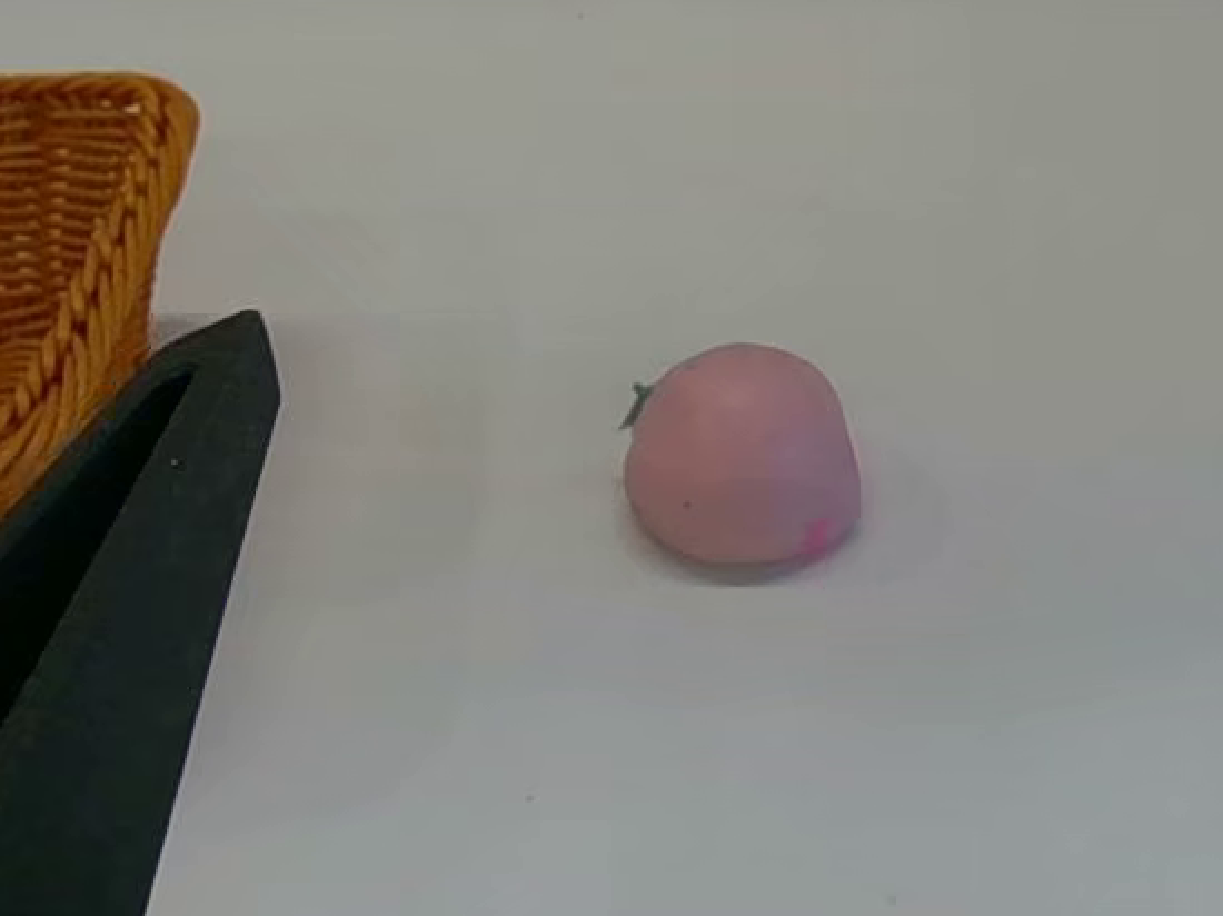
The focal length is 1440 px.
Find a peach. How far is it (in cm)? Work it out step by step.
Location: (743, 456)
Endpoints: (625, 491), (850, 435)
Apparent span = √((850 - 625)² + (491 - 435)²) = 232 px
True span ≈ 5.8 cm
Distance from the camera = focal length × true span / apparent span = 1440 × 5.8 / 232 = 36.0 cm
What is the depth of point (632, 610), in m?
0.36
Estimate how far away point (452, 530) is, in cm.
38.7
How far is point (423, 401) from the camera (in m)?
0.43
